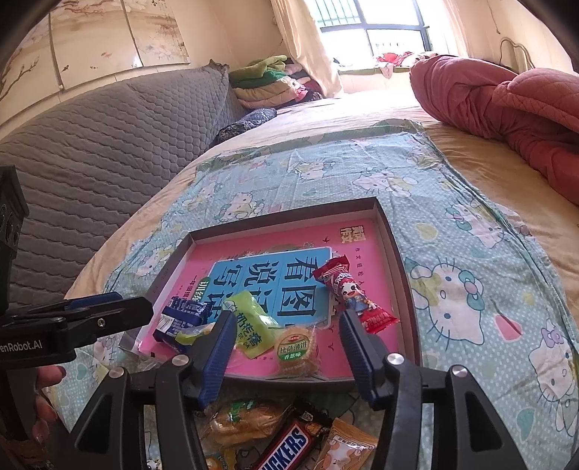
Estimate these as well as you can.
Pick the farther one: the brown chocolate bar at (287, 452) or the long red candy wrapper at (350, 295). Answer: the long red candy wrapper
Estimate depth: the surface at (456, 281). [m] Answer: Roughly 0.187m from the viewpoint.
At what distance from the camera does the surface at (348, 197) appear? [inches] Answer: It's 14.4in away.
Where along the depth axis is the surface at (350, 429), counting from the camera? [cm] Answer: Approximately 10.8cm.
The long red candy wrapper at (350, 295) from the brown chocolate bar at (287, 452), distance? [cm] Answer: That's roughly 12.6cm.
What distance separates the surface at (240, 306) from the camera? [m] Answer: Somewhere near 0.216m.
